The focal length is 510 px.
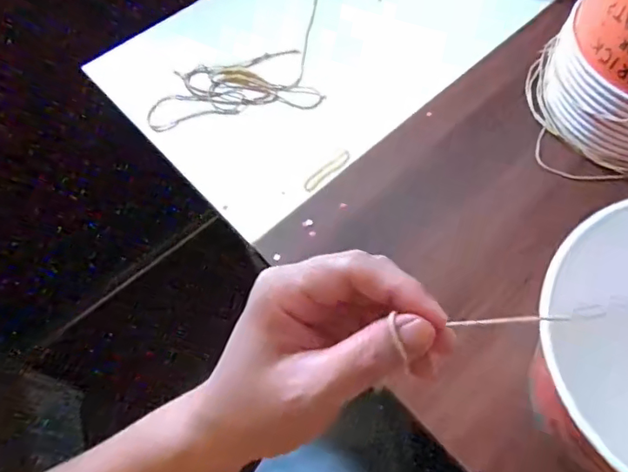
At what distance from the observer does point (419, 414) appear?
0.374 meters

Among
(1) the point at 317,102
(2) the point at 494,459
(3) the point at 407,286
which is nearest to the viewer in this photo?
(3) the point at 407,286

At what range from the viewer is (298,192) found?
0.456 meters

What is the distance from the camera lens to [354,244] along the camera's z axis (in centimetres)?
42.8

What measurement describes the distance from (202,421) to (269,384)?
41 mm

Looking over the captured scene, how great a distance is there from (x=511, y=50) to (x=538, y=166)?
5.82 inches

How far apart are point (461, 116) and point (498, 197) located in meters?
0.094

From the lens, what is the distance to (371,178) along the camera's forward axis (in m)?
0.455

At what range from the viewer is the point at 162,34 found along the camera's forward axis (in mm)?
558

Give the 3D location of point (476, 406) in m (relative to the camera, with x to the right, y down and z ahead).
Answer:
(0.118, 0.123, 0.372)

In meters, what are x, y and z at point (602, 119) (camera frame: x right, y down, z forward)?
(0.247, -0.099, 0.410)

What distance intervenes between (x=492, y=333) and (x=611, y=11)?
26.2cm

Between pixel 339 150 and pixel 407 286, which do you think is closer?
pixel 407 286

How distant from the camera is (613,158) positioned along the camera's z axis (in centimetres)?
42.4

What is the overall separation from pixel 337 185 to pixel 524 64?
0.238 meters

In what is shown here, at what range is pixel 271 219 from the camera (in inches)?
17.54

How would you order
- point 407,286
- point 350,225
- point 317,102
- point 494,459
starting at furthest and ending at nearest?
point 317,102
point 350,225
point 494,459
point 407,286

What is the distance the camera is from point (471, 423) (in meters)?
0.368

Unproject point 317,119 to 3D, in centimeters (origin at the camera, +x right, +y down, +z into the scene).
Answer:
(0.4, -11.2, 48.5)

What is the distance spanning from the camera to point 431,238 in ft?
1.396

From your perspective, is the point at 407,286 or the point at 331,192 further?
the point at 331,192

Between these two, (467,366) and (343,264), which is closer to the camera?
(343,264)

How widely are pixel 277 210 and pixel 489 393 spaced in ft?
0.735
